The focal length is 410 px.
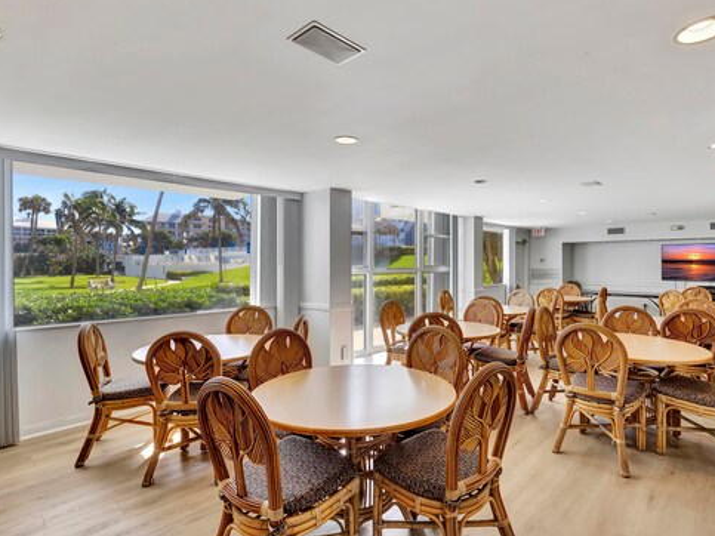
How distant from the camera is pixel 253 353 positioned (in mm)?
2470

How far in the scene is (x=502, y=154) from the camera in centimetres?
315

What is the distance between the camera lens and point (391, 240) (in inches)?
259

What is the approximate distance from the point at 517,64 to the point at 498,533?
7.43 feet

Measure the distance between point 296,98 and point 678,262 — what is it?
31.4ft

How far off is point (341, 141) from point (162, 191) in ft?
8.09

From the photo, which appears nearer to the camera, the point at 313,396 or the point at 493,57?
the point at 493,57

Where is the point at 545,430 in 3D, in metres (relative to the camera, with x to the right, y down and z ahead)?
(1.59, 1.36, 3.31)

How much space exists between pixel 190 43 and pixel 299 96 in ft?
1.98

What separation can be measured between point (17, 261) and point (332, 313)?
2.84 meters

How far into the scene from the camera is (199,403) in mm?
1584

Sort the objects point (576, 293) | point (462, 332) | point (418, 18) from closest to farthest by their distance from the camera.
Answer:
point (418, 18)
point (462, 332)
point (576, 293)

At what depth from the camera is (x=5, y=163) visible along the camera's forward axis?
3.46 metres

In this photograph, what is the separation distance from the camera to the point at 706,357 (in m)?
2.59

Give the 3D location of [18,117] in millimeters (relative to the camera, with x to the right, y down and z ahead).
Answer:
(-1967, -885, 2598)

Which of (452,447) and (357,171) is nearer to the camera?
(452,447)

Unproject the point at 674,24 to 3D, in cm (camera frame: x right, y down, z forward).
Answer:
(112, -86, 132)

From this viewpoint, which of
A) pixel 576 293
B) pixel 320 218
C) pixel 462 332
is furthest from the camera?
pixel 576 293

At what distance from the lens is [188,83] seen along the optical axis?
202cm

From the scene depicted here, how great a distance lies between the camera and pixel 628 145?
281cm

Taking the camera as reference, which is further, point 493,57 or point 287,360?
point 287,360

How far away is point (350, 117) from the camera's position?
2420 mm

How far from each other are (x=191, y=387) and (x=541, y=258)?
9.37m
